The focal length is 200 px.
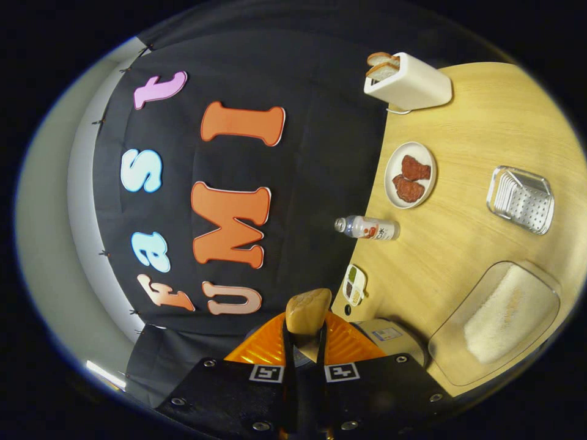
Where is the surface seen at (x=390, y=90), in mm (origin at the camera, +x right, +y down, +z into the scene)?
(221, -349, 318)

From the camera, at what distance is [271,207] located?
28.09 inches

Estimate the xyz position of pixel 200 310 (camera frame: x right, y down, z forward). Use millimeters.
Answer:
(-542, 583, 914)

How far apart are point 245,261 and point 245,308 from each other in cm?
37.8

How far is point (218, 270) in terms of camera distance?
31.66 inches

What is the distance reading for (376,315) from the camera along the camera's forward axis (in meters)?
0.550

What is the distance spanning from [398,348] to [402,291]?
0.772ft

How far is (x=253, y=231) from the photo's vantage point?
29.40 inches

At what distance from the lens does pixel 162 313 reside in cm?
90.0

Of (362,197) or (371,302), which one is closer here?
(371,302)

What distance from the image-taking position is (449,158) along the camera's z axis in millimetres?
323

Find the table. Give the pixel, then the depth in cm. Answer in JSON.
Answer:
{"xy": [459, 256], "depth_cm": 29.2}

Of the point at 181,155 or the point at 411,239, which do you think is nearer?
the point at 411,239

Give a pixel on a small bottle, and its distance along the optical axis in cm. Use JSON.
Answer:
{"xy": [367, 227], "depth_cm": 48.3}

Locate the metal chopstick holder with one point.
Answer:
(520, 198)

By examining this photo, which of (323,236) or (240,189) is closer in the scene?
(240,189)

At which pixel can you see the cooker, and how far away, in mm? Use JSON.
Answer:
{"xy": [392, 335], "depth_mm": 307}

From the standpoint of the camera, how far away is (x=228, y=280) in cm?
83.4

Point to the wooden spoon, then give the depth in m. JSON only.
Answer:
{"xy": [307, 310], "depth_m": 0.105}

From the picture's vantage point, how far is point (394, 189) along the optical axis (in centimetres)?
53.6

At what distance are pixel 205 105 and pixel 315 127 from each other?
0.414m

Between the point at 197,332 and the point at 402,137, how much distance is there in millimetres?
1559
